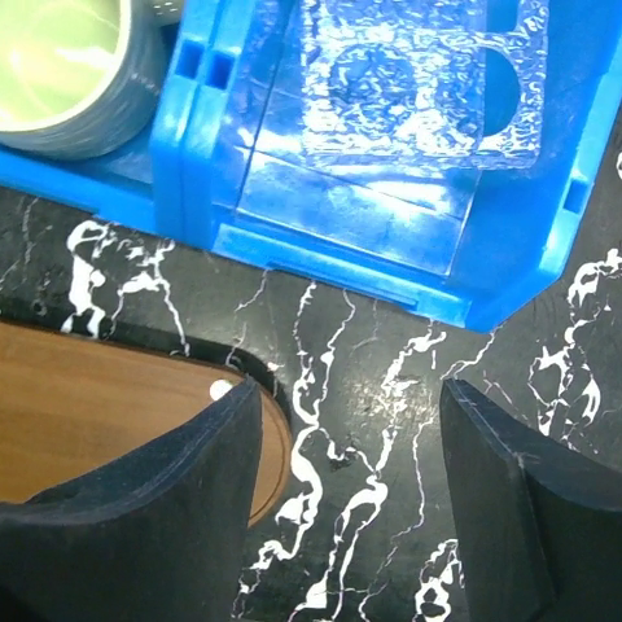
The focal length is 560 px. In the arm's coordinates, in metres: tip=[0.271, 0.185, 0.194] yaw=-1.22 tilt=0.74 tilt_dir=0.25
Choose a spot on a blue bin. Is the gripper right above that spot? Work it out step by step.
Blue bin: at (447, 242)
Where the gripper would land: (314, 306)
Offset right in the image ≈ 0.078 m
Offset up in the image ≈ 0.036 m
Image right, in the arm's axes = (cos(yaw), sin(yaw)) = (cos(-1.22), sin(-1.22)) = (0.344, -0.939)
Image up, in the arm's axes = (-sin(yaw), cos(yaw)) = (0.939, 0.344)
Move = offset right · image right + offset up · image up = 0.078 · (0.344, -0.939) + 0.036 · (0.939, 0.344) = (0.061, -0.061) m
Target = tip + move = (0.271, 0.185) + (0.061, -0.061) = (0.332, 0.124) m
Length of the move = √(0.061² + (-0.061)²) = 0.086 m
Lined up (within 0.02 m)? 0.086 ≥ 0.02, so no
